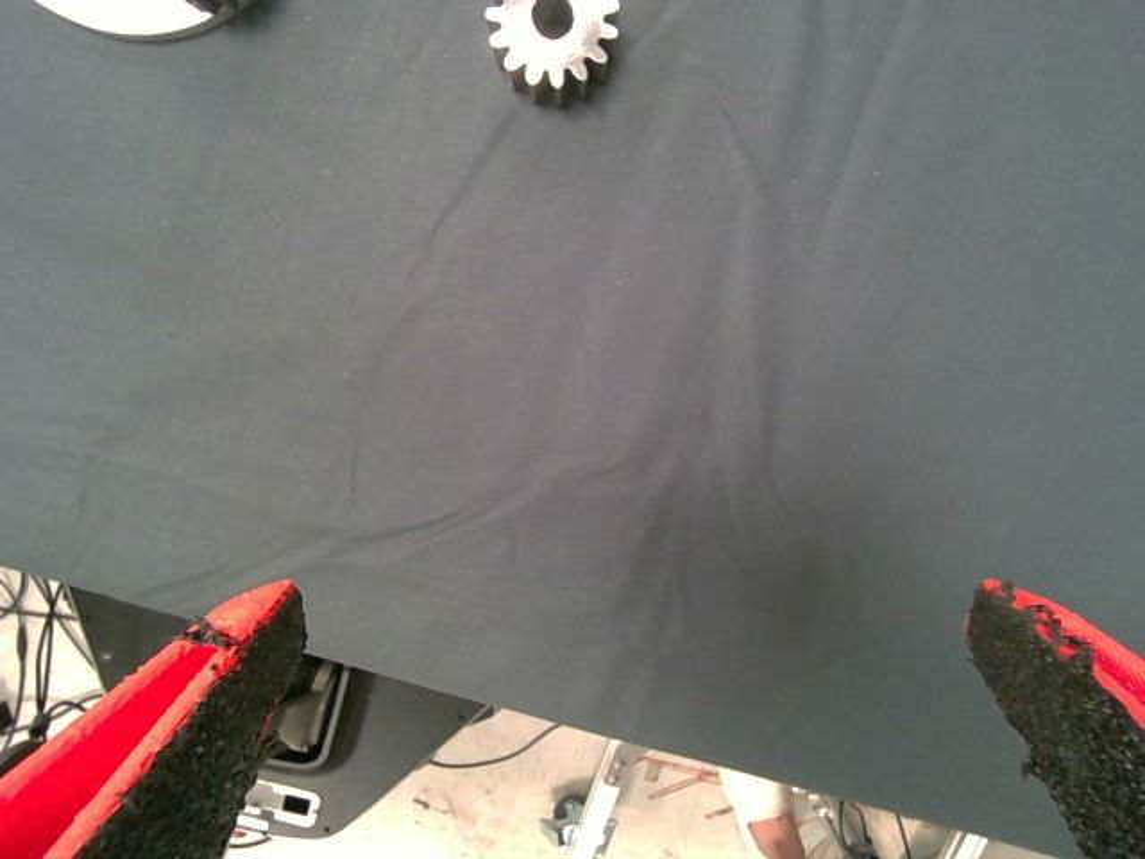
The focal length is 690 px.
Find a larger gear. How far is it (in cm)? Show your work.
Position in the image: (551, 42)
Edges: (496, 53), (610, 53)
Size in pixels = 610 - 496 = 114 px
Actual size ~ 4.6 cm
Distance = focal length * actual size / size in pixels = 690 * 4.6 / 114 = 27.8 cm
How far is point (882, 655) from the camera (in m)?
0.356
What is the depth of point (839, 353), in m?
0.323
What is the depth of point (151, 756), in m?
0.066
